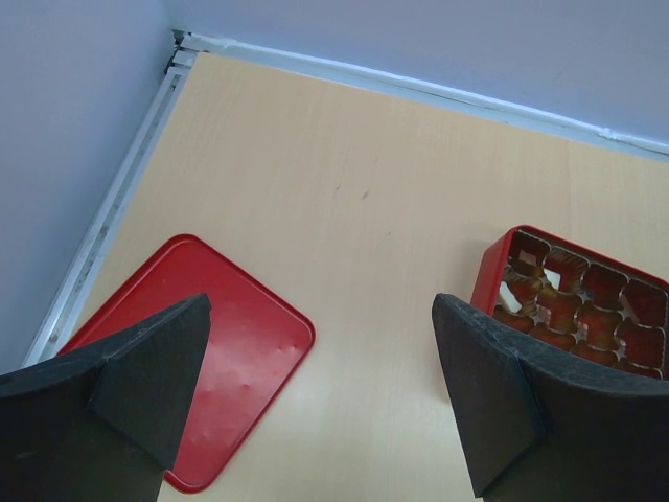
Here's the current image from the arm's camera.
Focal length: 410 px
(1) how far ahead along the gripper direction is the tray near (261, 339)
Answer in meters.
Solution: ~0.108 meters
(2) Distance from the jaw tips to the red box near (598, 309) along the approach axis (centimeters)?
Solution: ~14.0 centimeters
